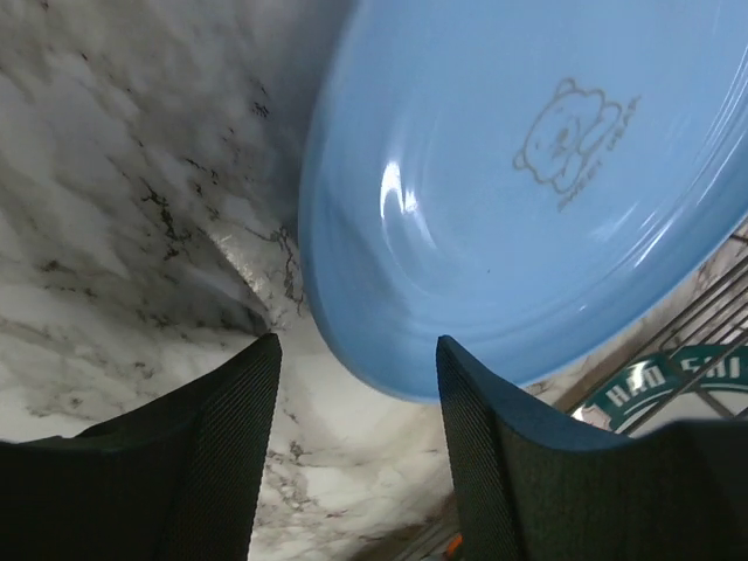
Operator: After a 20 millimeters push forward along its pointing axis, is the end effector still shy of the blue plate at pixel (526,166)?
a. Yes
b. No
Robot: a
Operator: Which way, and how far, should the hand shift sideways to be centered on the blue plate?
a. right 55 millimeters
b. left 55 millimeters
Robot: a
